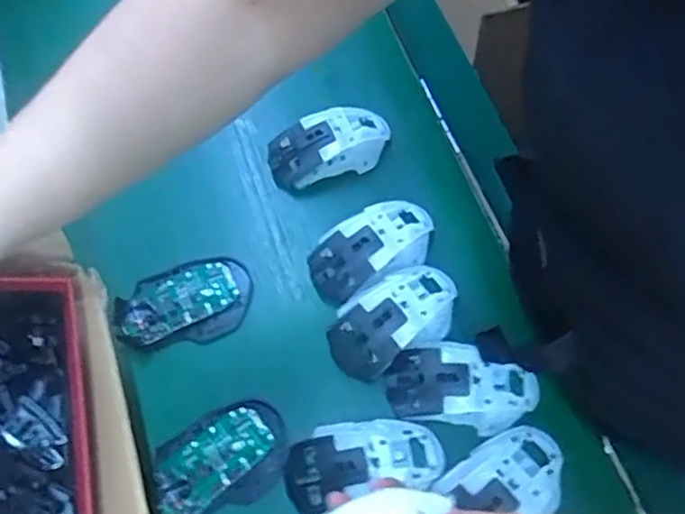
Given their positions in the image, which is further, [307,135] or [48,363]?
[307,135]

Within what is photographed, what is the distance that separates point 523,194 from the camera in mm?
451

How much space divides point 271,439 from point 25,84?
2.041 ft

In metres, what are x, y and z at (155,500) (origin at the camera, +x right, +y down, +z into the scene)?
(-0.137, 0.178, 0.502)

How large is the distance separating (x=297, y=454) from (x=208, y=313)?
0.469ft

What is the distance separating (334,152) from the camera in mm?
618

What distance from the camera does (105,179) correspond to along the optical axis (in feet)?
1.145

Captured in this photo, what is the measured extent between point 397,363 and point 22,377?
0.270 meters

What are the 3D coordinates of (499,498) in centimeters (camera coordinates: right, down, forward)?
(10.9, 16.7, 47.6)

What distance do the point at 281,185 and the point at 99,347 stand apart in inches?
9.12

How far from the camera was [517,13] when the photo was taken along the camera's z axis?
83.5 centimetres

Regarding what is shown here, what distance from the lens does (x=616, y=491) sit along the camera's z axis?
0.524m

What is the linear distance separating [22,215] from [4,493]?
18.0 cm

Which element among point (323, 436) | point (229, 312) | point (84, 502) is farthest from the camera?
point (229, 312)

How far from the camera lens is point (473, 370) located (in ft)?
1.719

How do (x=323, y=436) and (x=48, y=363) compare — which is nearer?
(x=48, y=363)

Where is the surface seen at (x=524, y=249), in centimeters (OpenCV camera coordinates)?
(12.2, -0.5, 46.0)

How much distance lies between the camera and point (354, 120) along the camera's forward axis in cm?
63.9

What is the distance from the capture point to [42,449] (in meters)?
0.422

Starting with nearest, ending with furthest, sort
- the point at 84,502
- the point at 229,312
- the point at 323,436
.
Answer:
1. the point at 84,502
2. the point at 323,436
3. the point at 229,312

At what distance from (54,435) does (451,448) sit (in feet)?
0.927

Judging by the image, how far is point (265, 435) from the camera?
0.534m
